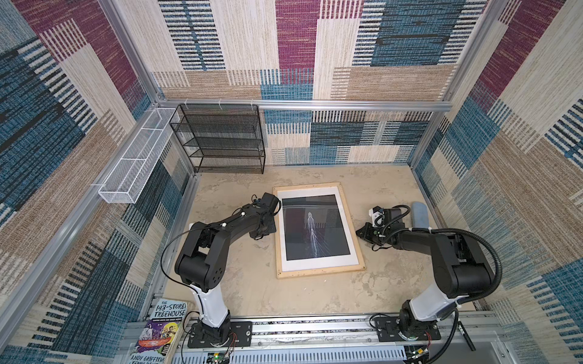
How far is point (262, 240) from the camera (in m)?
0.964
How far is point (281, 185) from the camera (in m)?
1.164
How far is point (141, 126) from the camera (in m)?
0.833
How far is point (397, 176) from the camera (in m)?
1.194
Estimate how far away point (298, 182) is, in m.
1.167
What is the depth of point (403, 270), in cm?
88.3
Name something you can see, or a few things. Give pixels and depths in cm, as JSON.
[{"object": "black wire shelf rack", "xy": [217, 138], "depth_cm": 112.8}, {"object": "colourful treehouse book", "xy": [166, 319], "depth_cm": 75.9}, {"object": "white wire mesh basket", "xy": [126, 183], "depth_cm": 71.5}]
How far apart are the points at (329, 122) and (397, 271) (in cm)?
69.8
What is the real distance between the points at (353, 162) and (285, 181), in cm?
40.4
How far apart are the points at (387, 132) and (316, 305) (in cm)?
84.6
